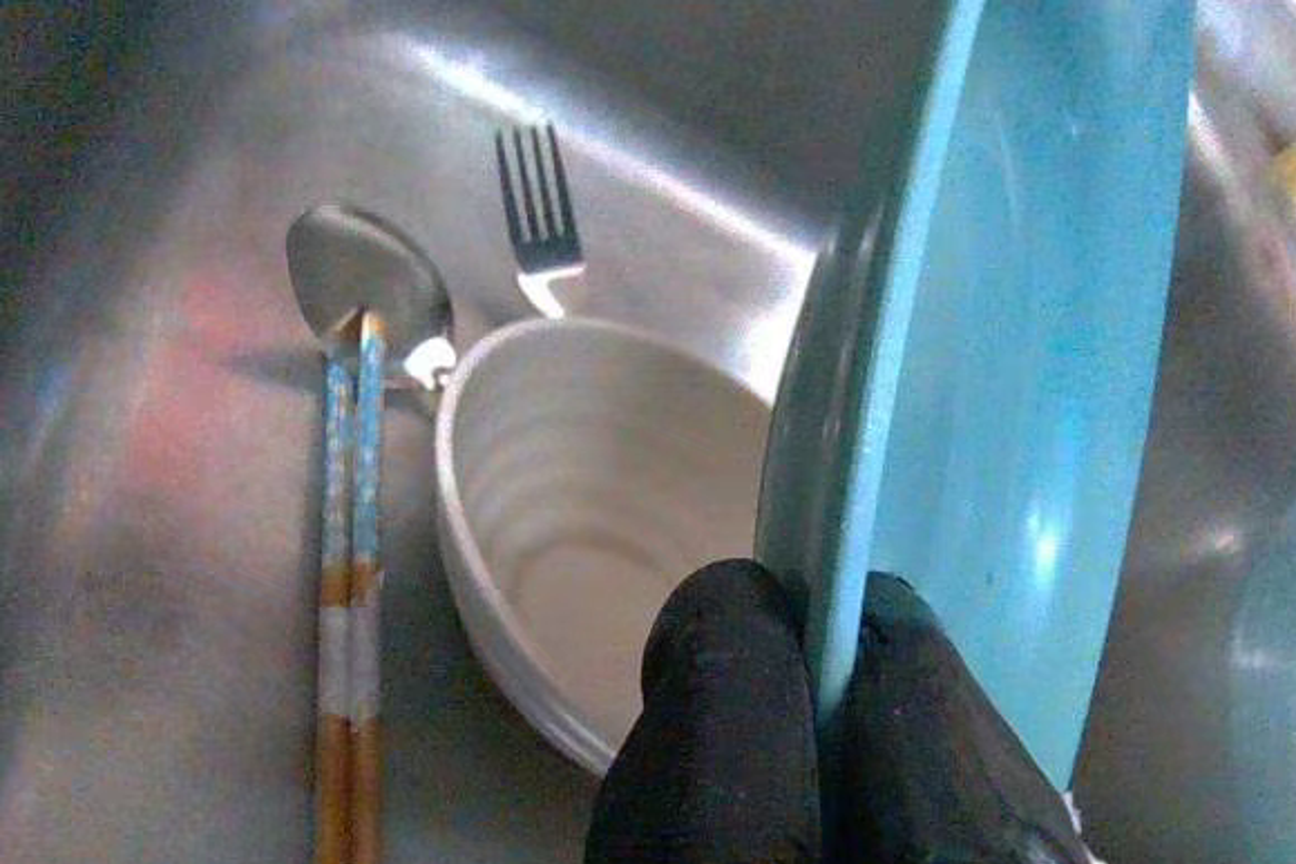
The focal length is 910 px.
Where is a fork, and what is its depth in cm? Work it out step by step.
Location: (546, 251)
Edge pixels: (507, 228), (573, 216)
Apparent size = sqrt((573 - 507)^2 + (228 - 216)^2) = 67 px
Actual size: about 2.3 cm
Depth = focal length * actual size / apparent size = 910 * 2.3 / 67 = 31.2 cm
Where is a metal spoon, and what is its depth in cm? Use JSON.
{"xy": [369, 269], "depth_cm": 24.8}
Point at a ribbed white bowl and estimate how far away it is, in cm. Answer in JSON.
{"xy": [582, 525], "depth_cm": 26.8}
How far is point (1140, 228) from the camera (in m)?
0.21
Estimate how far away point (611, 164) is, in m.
0.32
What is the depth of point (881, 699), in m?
0.07
